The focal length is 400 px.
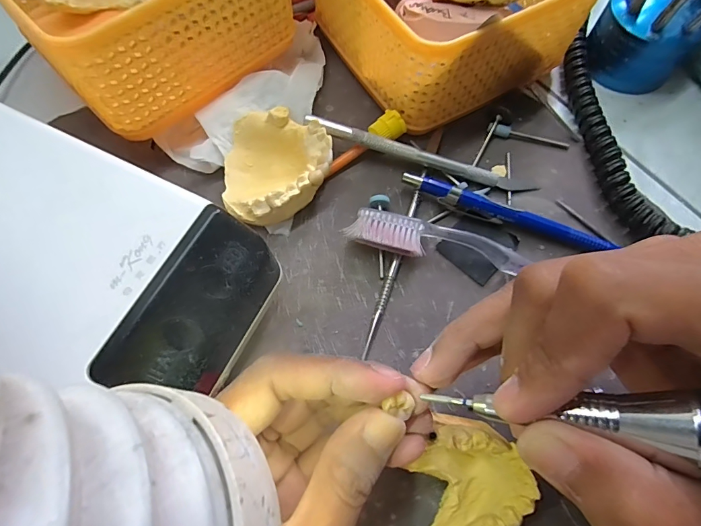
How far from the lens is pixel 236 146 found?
22.6 centimetres

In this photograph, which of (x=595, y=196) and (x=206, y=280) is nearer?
(x=206, y=280)

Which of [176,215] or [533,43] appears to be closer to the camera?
[176,215]

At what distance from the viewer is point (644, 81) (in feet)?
0.83

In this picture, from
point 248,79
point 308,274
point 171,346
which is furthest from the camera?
point 248,79

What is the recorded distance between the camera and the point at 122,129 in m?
0.21

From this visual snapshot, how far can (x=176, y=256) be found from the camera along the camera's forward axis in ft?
0.47

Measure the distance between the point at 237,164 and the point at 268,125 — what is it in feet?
0.09

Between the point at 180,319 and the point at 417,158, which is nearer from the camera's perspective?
the point at 180,319

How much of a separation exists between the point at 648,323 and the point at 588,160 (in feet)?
0.61

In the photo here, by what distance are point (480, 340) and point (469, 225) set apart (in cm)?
10.2

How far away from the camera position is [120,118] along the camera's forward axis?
20.3 cm

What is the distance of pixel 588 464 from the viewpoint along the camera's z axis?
0.316ft

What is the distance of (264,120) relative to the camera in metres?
0.22

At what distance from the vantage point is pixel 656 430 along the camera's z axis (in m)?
0.10

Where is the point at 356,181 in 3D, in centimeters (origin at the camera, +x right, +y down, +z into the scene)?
(0.3, -4.8, 23.4)

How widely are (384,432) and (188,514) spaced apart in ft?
0.27

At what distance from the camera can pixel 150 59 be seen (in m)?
0.19

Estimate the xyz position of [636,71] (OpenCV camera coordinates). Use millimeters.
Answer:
(177, -118, 248)

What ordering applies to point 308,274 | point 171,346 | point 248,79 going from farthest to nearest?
point 248,79, point 308,274, point 171,346

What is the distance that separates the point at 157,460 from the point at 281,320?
13.8 centimetres

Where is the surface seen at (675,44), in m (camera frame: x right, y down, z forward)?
(0.191, -0.129, 0.236)
